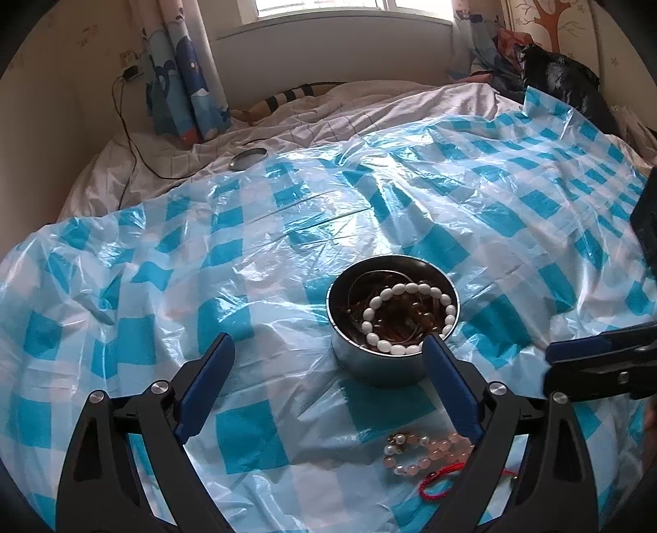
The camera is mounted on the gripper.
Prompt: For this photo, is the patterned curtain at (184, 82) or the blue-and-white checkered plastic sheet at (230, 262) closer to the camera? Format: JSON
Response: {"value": "blue-and-white checkered plastic sheet"}

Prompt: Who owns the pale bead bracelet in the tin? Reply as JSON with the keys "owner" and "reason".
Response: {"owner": null, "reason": "The photo doesn't show who owns it."}

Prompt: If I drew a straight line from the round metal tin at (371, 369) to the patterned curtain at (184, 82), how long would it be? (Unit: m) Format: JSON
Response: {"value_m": 0.850}

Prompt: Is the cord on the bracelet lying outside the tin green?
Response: No, it's red.

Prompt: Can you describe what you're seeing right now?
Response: I see a bed covered with a shiny checkered plastic sheet, with a round metal tin holding bracelets, more beaded jewellery beside it, black gripper jaws in the foreground, and curtains by a window behind.

